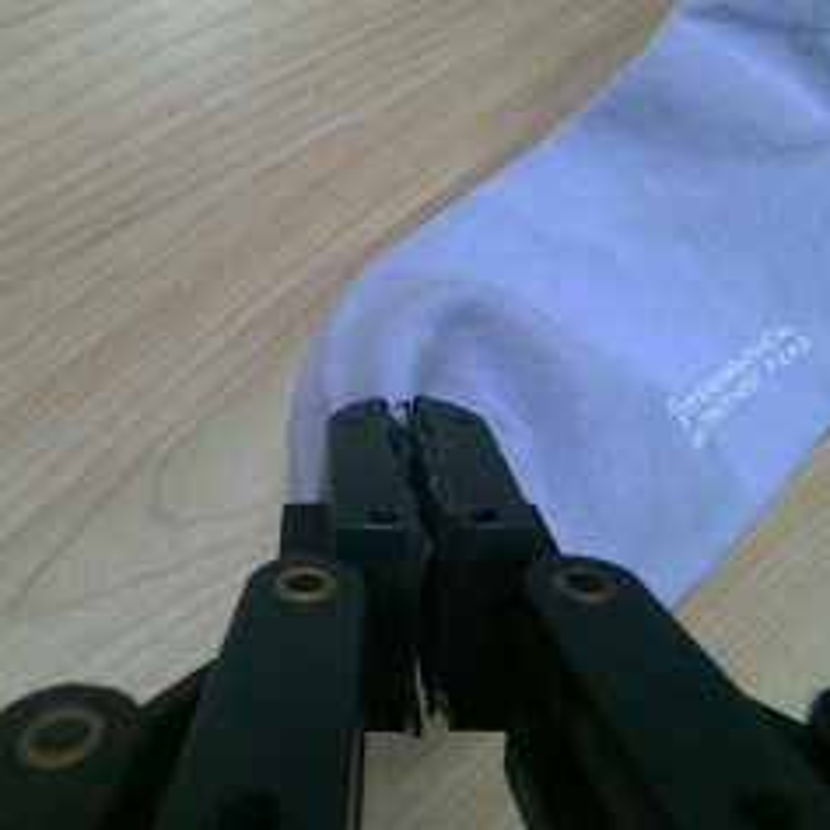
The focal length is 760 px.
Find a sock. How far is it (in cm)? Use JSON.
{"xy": [789, 201], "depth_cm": 16.8}
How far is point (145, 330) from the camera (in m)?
0.151
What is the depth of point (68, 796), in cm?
5.3
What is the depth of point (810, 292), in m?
0.165
